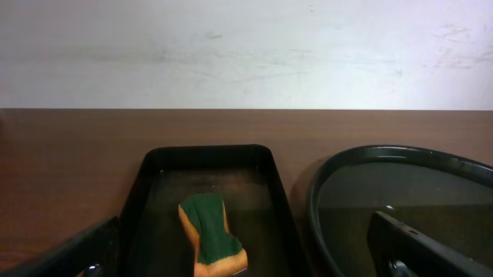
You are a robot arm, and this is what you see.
left or right from the gripper to the sponge at column 221, row 260 - left
remaining gripper advance to the sponge at column 221, row 260 - 9.1 cm
the sponge at column 221, row 260 offset above or below gripper aim (wrist camera) - down 13.5 cm
